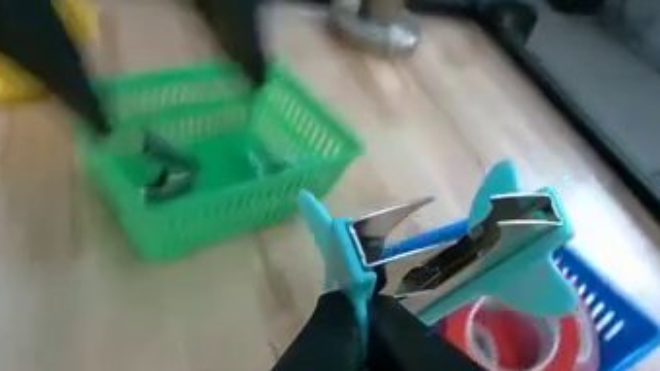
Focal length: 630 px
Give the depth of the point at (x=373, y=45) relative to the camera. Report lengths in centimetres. 61.3 centimetres.
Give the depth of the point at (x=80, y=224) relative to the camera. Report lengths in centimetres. 35.8 centimetres.
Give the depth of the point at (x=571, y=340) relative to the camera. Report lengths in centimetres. 29.2 centimetres.
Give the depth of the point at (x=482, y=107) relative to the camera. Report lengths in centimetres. 60.0 centimetres.
